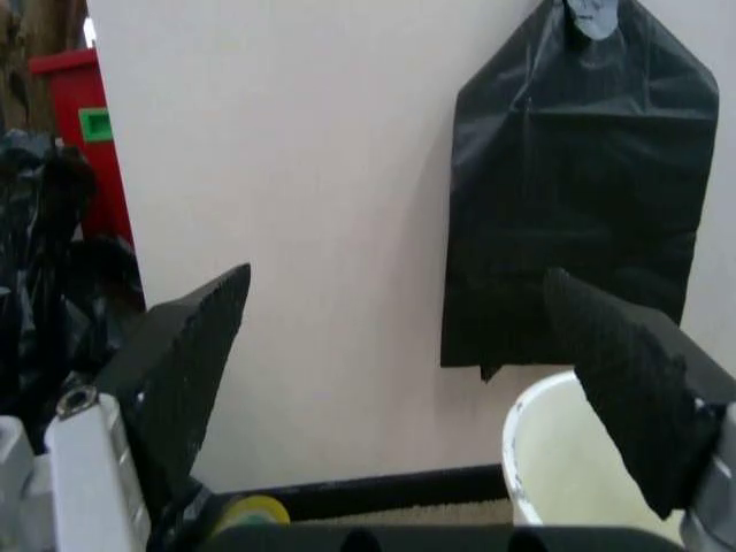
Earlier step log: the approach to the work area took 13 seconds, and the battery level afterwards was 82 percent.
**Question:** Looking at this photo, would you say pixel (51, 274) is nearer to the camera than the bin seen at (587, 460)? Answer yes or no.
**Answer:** no

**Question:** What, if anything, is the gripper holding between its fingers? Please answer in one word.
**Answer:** Nothing

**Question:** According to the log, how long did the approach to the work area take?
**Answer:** 13 seconds

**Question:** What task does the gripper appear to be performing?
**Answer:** Possibly reaching for the hanging black plastic

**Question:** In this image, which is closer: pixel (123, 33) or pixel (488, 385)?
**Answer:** pixel (123, 33)

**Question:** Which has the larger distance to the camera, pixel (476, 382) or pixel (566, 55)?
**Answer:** pixel (476, 382)

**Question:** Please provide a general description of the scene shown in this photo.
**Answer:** A black plastic sheet or bag hangs against a pale, flat surface, with a white, round-rimmed container below it. On the left there are crumpled black plastic and a red container bearing a green patch. Two dark gripper fingers extend into view from the lower left and lower right.

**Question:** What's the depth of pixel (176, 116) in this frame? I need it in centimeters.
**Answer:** 48.0

